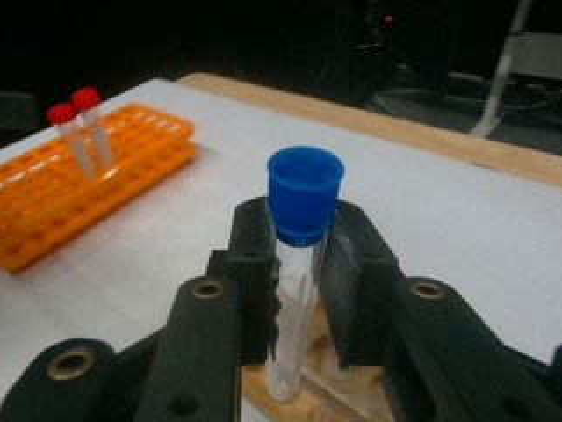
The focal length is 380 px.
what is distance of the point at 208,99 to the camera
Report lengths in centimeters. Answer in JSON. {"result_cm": 59.8}
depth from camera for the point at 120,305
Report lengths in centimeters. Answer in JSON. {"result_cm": 30.1}
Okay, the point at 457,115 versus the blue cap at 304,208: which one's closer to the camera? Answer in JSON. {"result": "blue cap at 304,208"}
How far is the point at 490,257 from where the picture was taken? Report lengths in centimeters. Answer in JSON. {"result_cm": 32.2}
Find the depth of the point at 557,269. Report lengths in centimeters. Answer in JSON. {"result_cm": 31.0}
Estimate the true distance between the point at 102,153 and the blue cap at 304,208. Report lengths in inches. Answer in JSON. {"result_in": 13.6}
